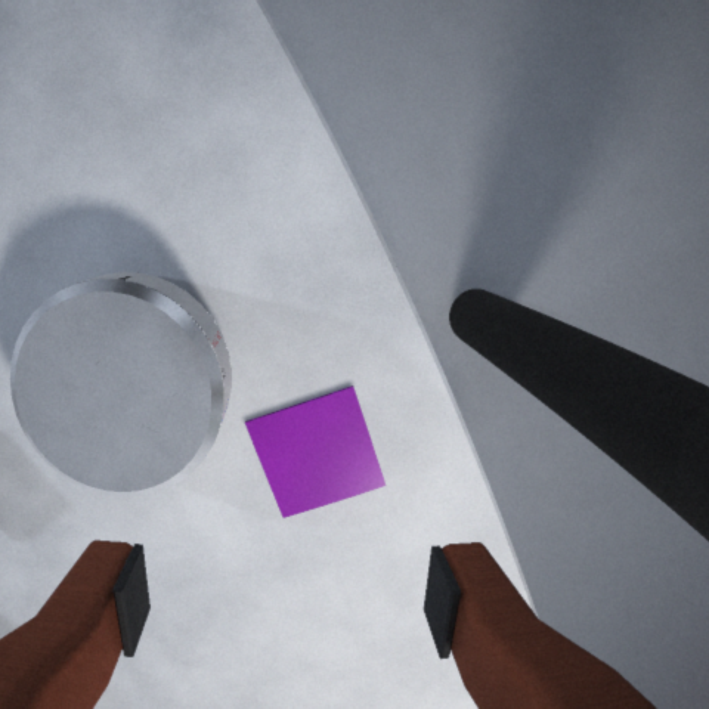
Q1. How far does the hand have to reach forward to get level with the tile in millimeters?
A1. 136 millimetres

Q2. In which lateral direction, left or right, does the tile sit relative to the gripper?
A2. right

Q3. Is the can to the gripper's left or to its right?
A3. left

